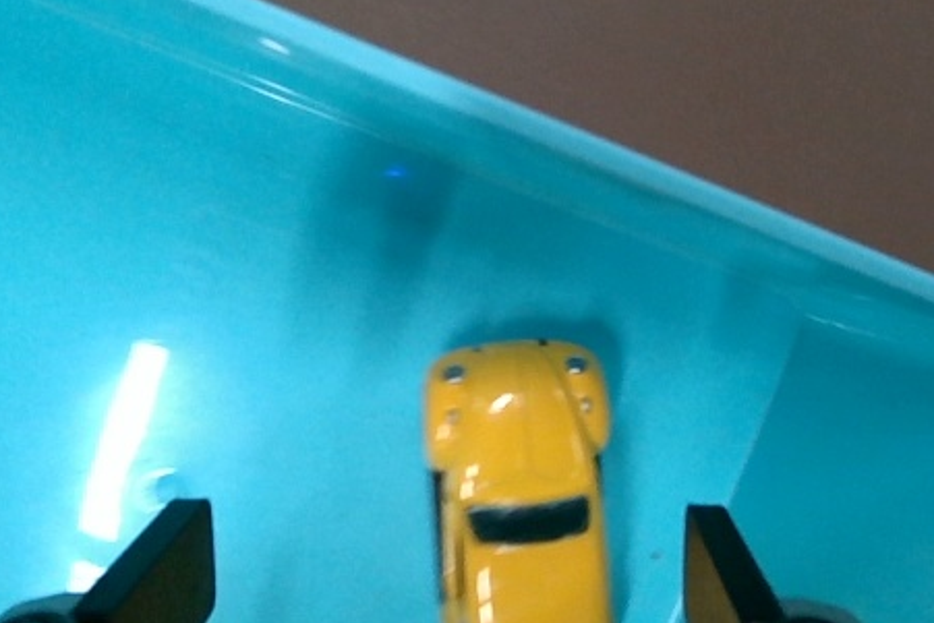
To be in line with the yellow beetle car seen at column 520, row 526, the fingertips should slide 0.014 m to the right.
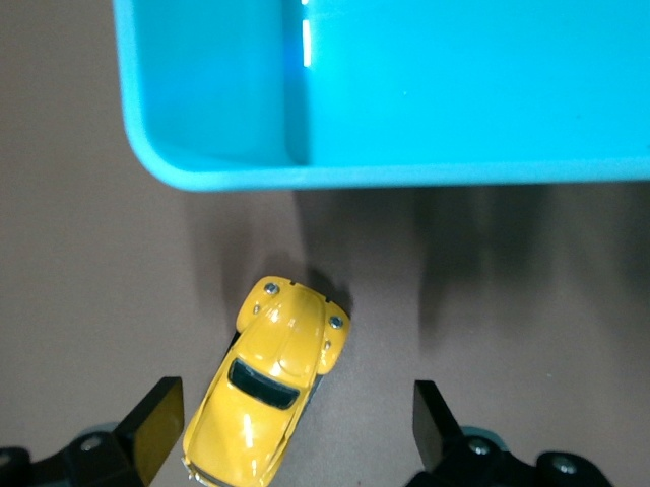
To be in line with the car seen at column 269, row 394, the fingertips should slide 0.013 m to the left.
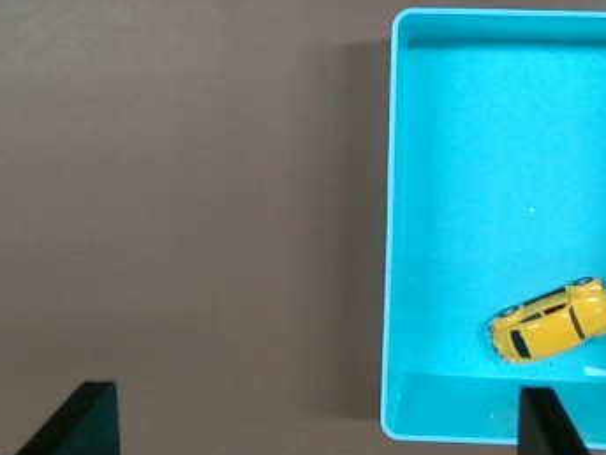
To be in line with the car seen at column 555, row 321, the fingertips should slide 0.168 m to the right.
